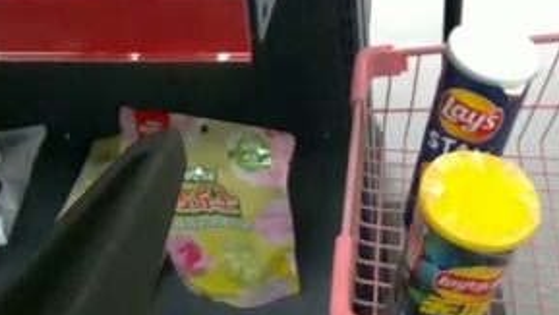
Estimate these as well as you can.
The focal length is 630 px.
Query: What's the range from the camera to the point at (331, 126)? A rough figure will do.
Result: 79 centimetres
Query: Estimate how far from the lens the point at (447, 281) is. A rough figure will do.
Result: 36 centimetres
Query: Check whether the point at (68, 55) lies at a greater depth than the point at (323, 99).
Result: no
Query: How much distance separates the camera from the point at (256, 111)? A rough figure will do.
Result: 79 centimetres
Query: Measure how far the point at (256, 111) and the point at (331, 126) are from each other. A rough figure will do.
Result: 9 centimetres
